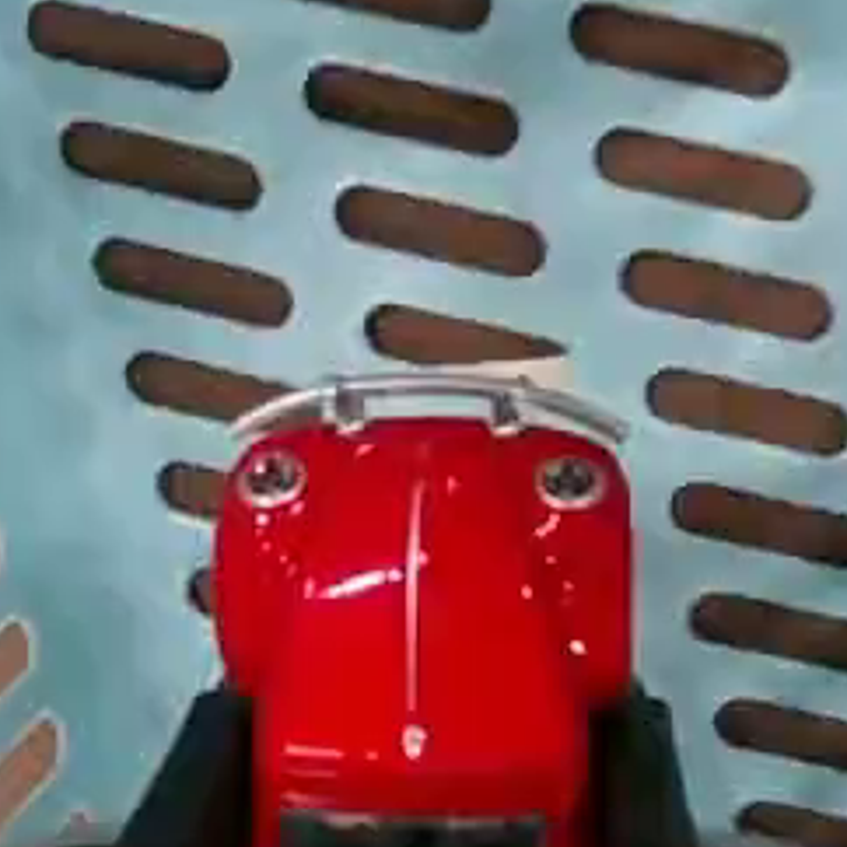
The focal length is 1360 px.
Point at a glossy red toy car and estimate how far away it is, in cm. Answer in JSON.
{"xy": [421, 568], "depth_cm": 13.8}
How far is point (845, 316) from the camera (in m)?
0.240
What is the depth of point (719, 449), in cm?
24.7
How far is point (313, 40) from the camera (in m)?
0.236
